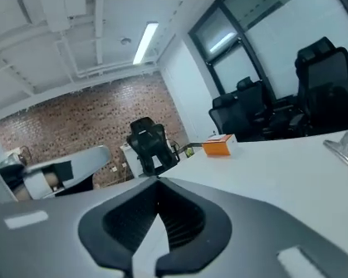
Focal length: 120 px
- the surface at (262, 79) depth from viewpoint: 5.4 ft
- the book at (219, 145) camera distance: 1.9 ft
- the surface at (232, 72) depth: 6.6 ft
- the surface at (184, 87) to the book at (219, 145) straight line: 8.3 ft
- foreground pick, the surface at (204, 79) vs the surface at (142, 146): The surface at (142, 146)
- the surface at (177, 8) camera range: 5.2 ft
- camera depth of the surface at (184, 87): 9.2 ft
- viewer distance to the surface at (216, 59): 6.9 ft
